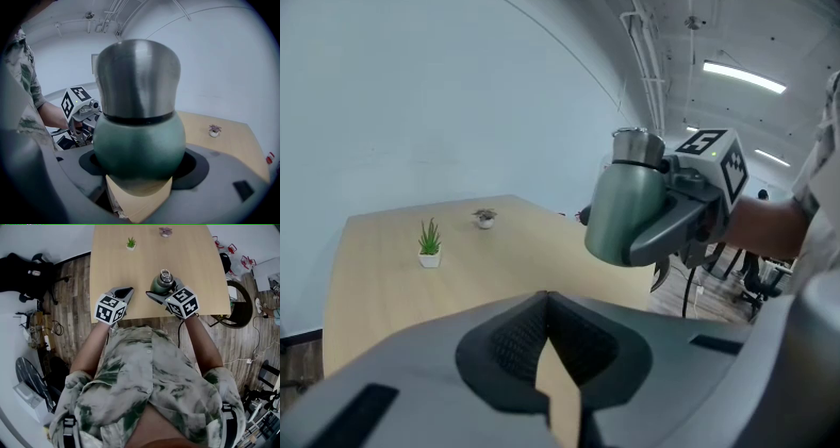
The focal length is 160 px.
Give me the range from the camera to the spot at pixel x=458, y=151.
about 77.6 centimetres
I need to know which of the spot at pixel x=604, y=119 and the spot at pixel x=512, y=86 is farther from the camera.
the spot at pixel x=604, y=119
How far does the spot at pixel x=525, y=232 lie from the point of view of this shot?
about 68.3 centimetres
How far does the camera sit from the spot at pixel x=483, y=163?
about 95.0 centimetres
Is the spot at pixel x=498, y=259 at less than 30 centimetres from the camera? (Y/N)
N
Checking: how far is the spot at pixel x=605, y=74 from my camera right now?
about 167.2 centimetres
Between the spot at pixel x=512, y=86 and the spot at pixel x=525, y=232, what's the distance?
about 101.3 centimetres
